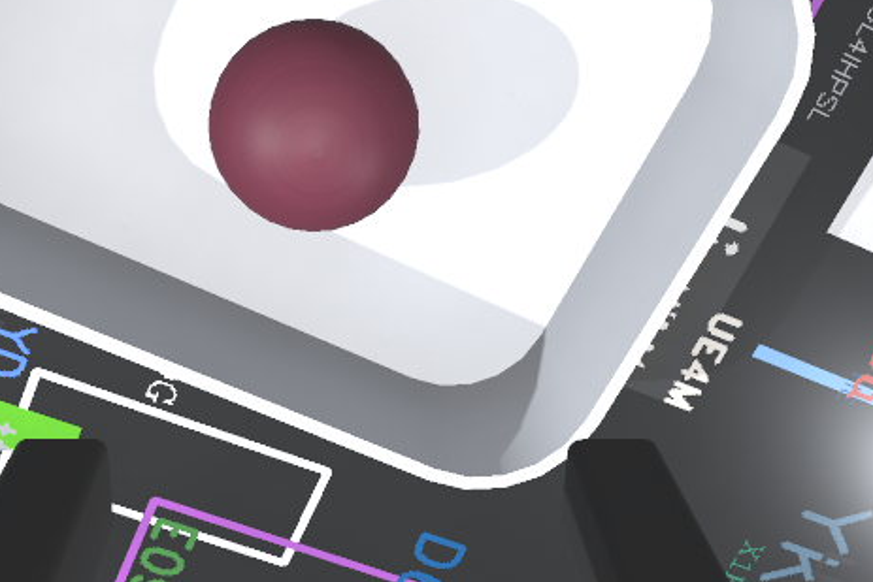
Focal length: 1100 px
What's the sideways correction so the jaws line up with the ball near (313, 125)?
=> left: 0.3in
How far off are the gripper fingertips from the bin near (510, 32)?
1: 3.5in 2: 15.1in 3: 9.3in 4: 5.7in
=> 3: 9.3in
How should I move, left or right, to get my gripper in line with point (151, 377)?
1: left 2: right
=> 1: left
What advance is still needed to bring the fingertips level with the ball near (313, 125)?
1: 6.4in 2: 2.6in 3: 4.1in 4: 1.6in
=> 1: 6.4in
